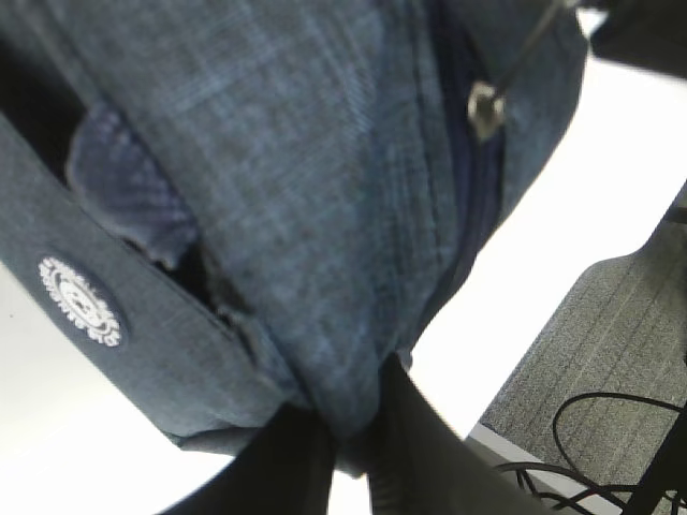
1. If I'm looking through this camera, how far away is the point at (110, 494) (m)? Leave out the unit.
0.220
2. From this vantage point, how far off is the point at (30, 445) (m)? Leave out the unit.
0.214
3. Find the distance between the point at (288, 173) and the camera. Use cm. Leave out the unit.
8.6
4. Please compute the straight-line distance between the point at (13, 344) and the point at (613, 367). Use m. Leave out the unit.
1.259
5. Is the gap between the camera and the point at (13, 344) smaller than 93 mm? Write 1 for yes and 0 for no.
0
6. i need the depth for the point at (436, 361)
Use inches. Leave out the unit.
10.9
